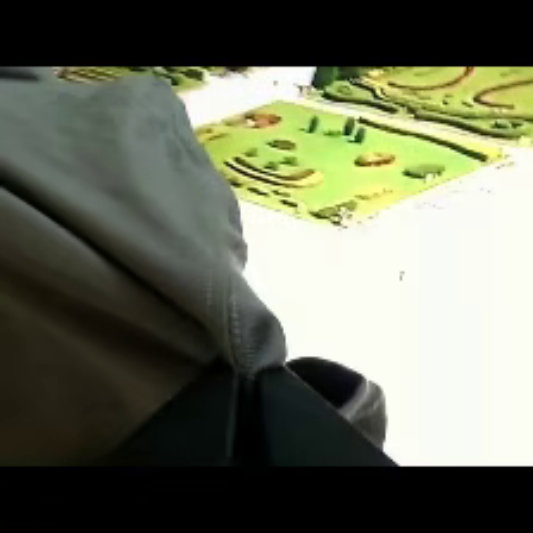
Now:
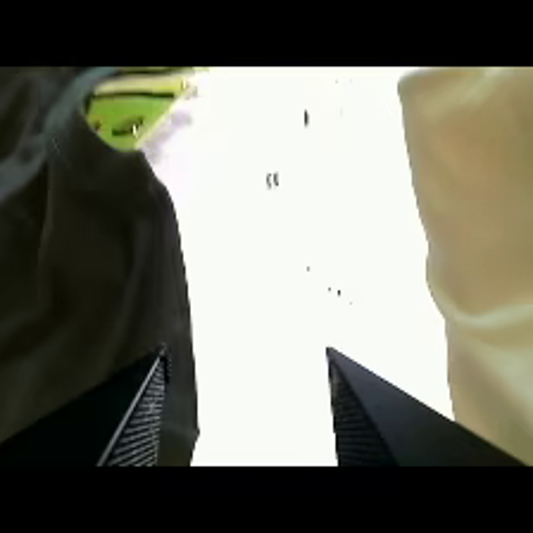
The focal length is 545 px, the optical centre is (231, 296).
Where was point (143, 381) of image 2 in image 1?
on the gripper
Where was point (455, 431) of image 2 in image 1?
on the gripper
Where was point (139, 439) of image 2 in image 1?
on the gripper
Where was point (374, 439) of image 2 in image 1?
on the gripper
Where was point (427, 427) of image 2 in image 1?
on the gripper
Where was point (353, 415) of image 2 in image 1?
on the gripper
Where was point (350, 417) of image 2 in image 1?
on the gripper
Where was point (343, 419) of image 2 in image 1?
on the gripper
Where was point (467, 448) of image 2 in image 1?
on the gripper
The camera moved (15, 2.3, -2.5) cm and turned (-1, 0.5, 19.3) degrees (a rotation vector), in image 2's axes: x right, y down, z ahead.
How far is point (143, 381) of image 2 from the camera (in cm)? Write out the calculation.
Match in image 1: it moves with the camera, so can't triangulate
Depth ≈ 13.7 cm
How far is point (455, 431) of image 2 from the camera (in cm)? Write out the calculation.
Match in image 1: it moves with the camera, so can't triangulate
Depth ≈ 11.1 cm
